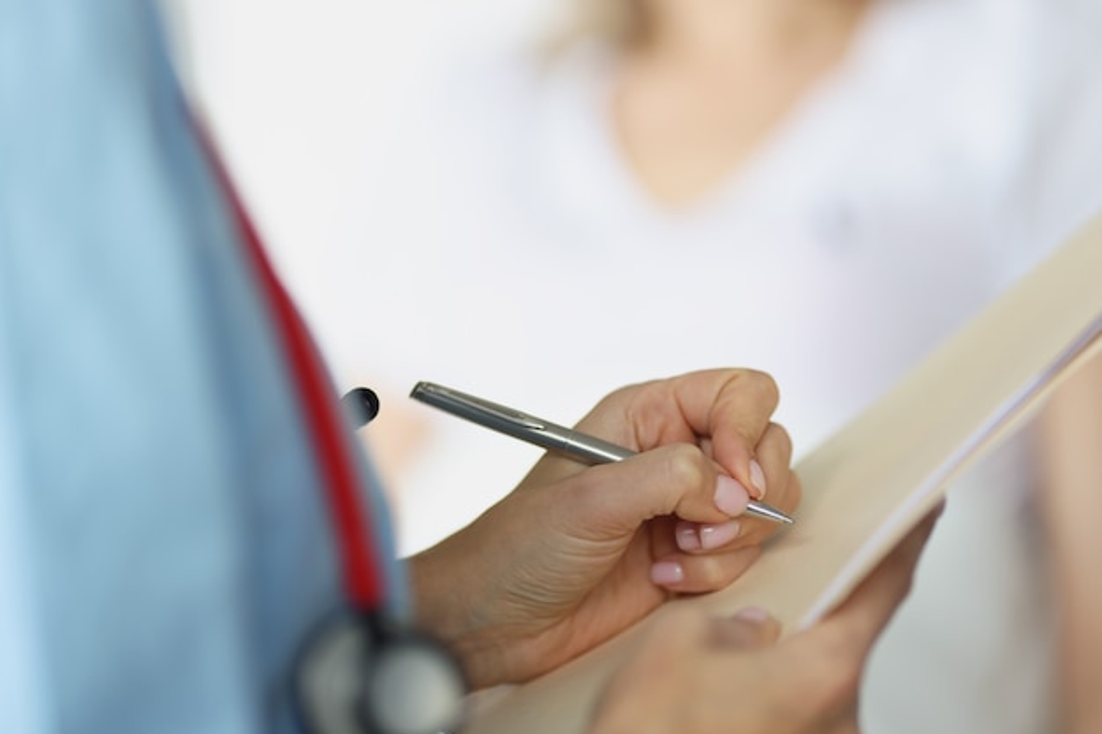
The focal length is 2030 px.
Q: What's the camera depth reading for the silver pen @ (544, 432)?
A: 65.9 centimeters
Q: In this picture, how far from the camera is the spot at pixel (4, 553)?
A: 42.8 centimeters
Q: How far is the spot at pixel (326, 604) from me, looking through this camera?
A: 46.1 centimeters
Q: For this image, determine the depth of the spot at pixel (32, 609).
A: 42.8 centimeters
Q: How far is the silver pen @ (544, 432) located from the spot at pixel (326, 604)?
A: 20.6 centimeters
